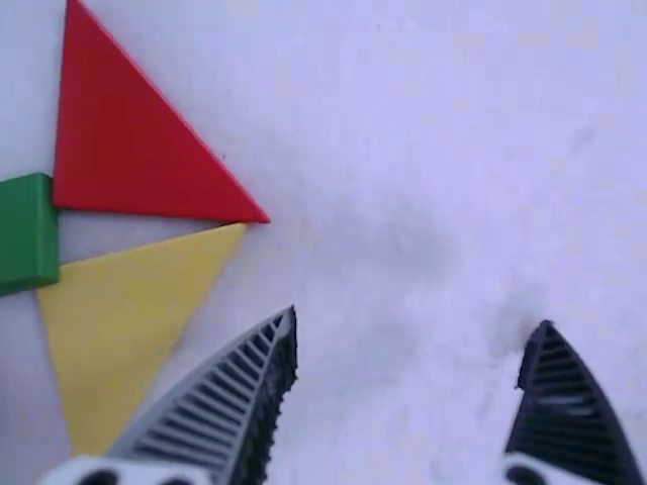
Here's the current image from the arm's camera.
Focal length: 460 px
| the point at <542, 81> camera distance (cm) | 15 |
| Euclidean the point at <1, 195>–the point at <19, 254> (cm) | 2 |
| the point at <1, 195> distance to camera (cm) | 14 |
| the point at <6, 417> range from camera (cm) | 15 |
| camera depth of the point at <19, 254> (cm) | 13 |
| distance from camera to the point at <175, 347> (cm) | 15 |
| measured distance the point at <6, 417> to the point at <333, 55> (cm) | 16 |
| the point at <135, 366> camera distance (cm) | 14 |
